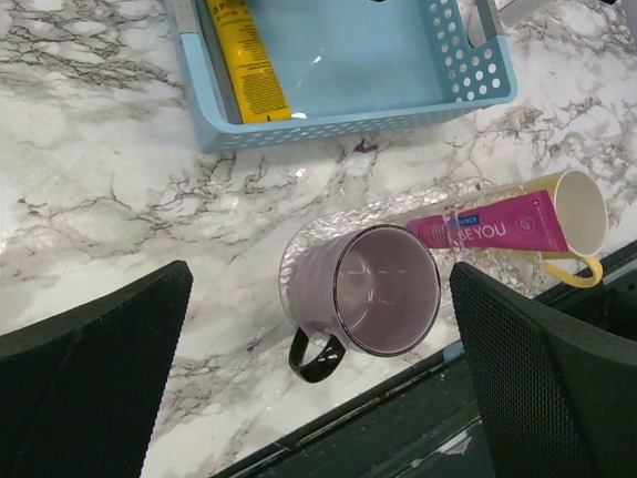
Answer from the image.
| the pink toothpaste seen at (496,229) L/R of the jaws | Right |
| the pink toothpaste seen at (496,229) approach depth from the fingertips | 4.7 in |
